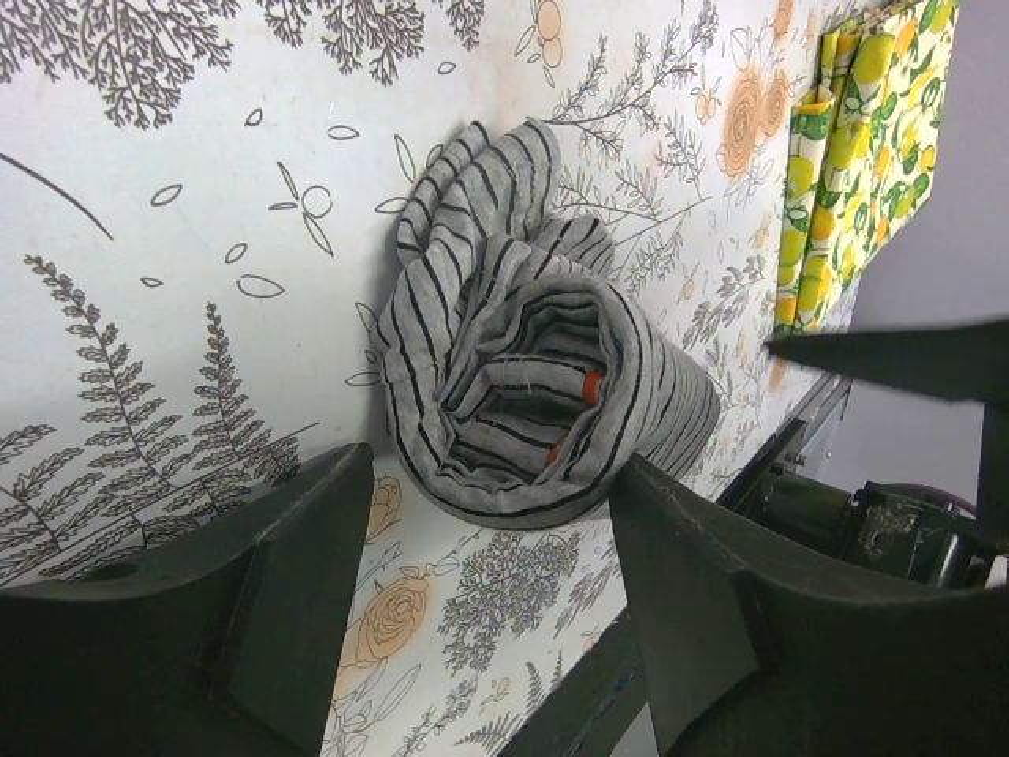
[request] check: width of the striped cloth located at <527, 374> < 10 centimeters? Reply YES or NO.
[reply] YES
